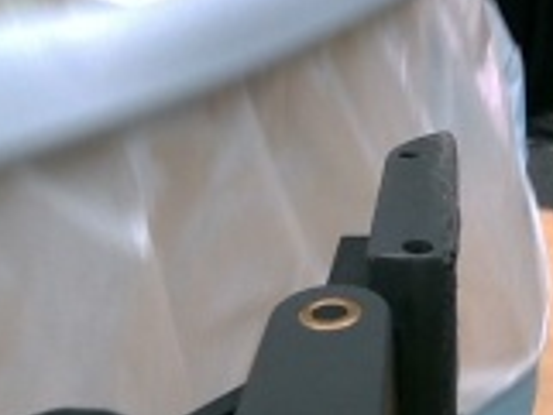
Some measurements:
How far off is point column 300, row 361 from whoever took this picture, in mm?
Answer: Around 66 millimetres.
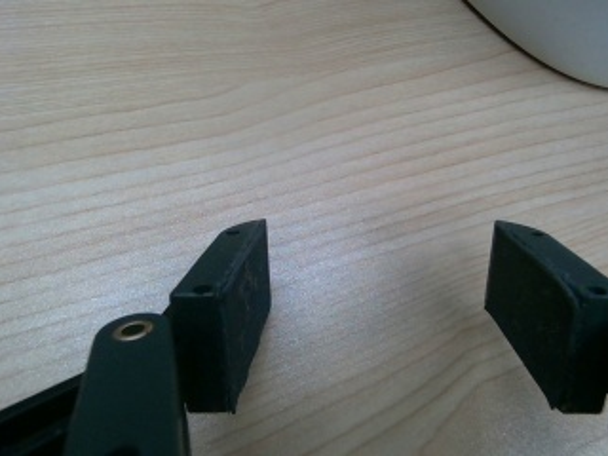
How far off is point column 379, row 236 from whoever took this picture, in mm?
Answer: Around 120 millimetres.
